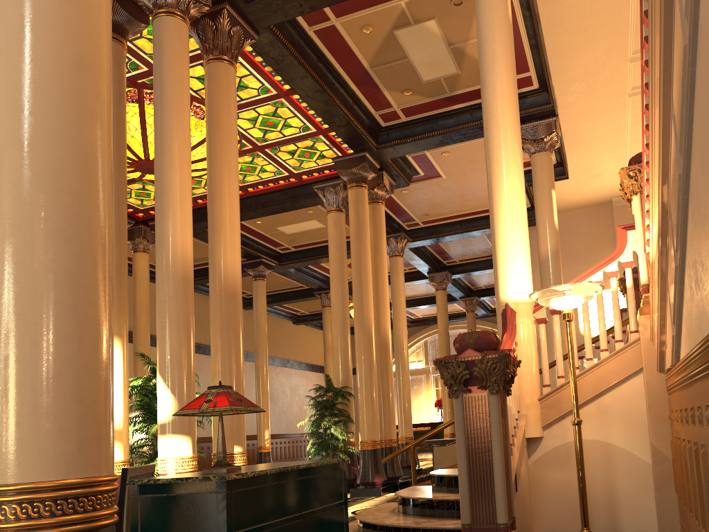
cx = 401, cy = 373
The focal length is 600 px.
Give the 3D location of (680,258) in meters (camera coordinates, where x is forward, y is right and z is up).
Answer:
(3.26, 1.50, 0.62)

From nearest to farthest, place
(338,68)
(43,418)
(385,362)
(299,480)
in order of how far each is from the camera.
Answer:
1. (43,418)
2. (299,480)
3. (338,68)
4. (385,362)

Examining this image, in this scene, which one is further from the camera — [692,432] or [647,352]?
[647,352]

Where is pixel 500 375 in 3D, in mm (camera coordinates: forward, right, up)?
(3633, 598, -15)

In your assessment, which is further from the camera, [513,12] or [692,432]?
[513,12]

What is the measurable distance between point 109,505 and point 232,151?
5902 millimetres

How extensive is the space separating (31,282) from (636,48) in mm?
9430

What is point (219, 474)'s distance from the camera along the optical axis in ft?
9.01

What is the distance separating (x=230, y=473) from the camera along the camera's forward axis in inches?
108

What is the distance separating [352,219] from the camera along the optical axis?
10.5 m

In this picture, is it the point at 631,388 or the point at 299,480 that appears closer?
the point at 299,480

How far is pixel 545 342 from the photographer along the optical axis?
18.0 ft

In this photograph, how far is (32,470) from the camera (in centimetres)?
161

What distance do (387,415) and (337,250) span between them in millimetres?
3327

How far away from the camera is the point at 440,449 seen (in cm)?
1345

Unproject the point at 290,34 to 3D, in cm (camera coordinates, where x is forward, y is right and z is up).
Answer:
(757, -146, 426)

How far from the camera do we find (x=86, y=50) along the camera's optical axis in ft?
5.99

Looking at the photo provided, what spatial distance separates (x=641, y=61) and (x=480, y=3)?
266 cm

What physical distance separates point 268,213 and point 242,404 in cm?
1087

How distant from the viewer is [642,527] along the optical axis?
201 inches

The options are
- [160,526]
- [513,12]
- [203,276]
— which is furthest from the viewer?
[203,276]

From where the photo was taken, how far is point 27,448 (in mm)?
1616

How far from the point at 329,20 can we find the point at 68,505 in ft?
24.9
